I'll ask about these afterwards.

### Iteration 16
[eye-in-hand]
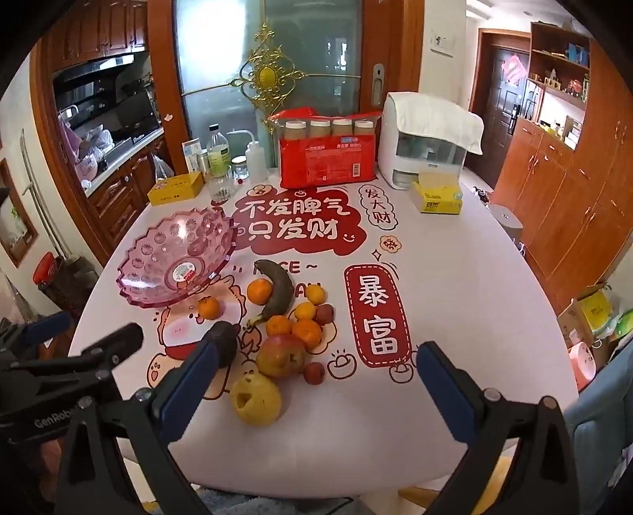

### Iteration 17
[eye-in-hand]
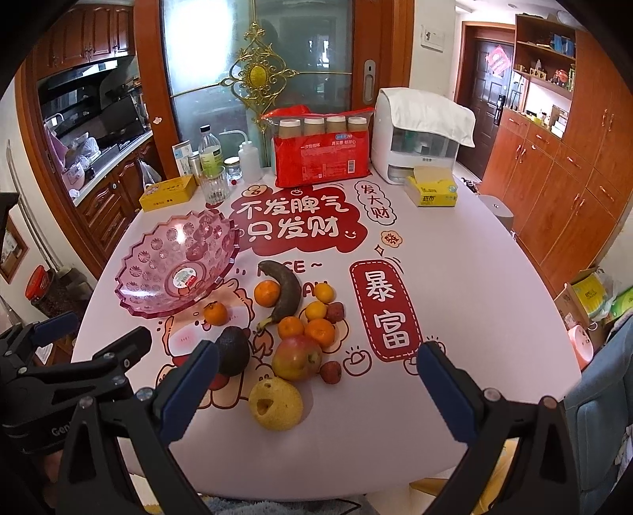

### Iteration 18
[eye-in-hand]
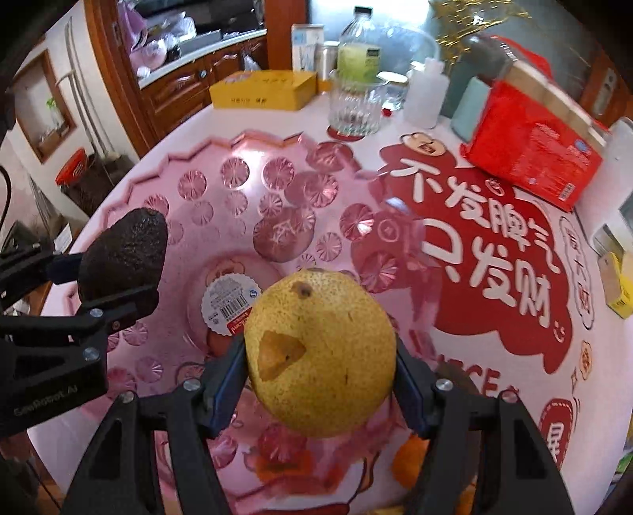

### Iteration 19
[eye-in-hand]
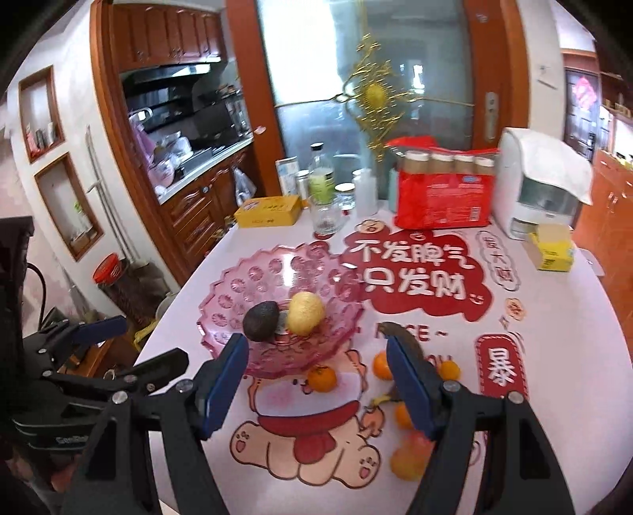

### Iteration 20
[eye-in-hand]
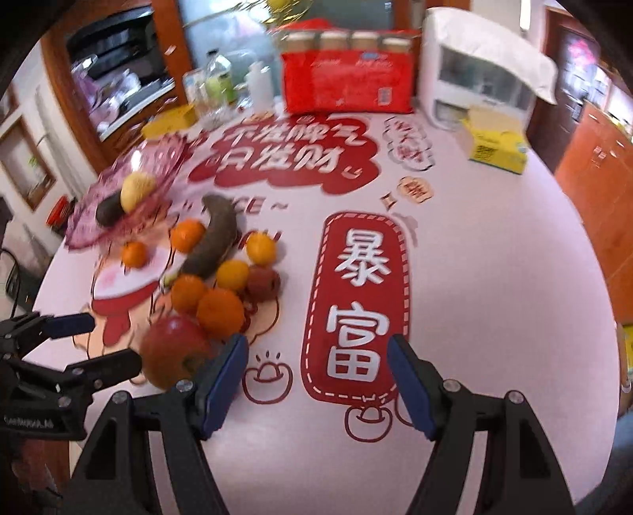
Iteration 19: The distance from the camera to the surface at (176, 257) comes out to 48 in.
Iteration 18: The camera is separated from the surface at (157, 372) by 6 in.
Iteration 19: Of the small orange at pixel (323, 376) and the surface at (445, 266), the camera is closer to the small orange at pixel (323, 376).
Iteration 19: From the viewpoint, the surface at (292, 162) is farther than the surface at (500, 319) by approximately 14 in.
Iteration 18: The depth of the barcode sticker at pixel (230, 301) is 7 in.
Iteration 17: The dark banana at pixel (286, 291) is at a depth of 16 in.
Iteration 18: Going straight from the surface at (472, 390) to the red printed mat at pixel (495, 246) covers 7 in.
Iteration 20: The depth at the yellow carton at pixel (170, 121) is 19 in.
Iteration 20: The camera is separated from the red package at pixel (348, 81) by 15 in.
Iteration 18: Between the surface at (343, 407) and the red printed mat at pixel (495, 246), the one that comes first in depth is the surface at (343, 407).
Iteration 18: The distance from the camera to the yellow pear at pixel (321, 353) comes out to 3 in.
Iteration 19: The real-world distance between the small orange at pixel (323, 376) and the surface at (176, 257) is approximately 49 in.
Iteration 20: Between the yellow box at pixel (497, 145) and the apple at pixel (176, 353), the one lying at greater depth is the yellow box.
